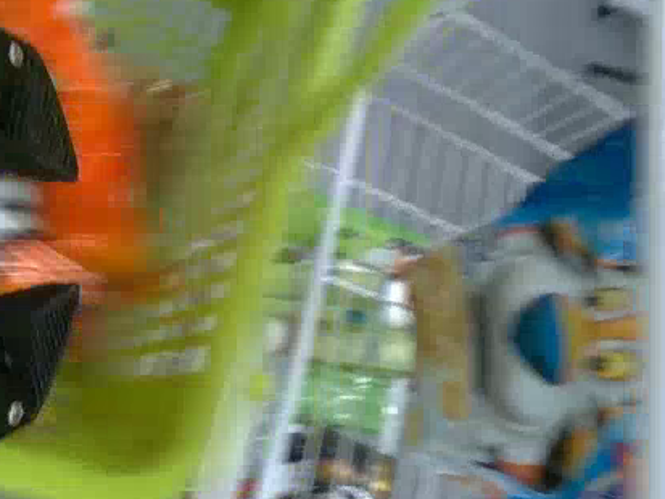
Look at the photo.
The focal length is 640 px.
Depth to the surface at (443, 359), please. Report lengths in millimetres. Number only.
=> 434
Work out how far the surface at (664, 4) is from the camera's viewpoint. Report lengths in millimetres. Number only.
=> 245
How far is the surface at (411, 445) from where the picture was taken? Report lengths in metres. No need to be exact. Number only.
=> 0.45
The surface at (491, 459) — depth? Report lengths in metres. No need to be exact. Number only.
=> 0.40
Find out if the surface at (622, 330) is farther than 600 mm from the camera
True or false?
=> false
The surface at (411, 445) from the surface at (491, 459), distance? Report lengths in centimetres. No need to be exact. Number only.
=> 7
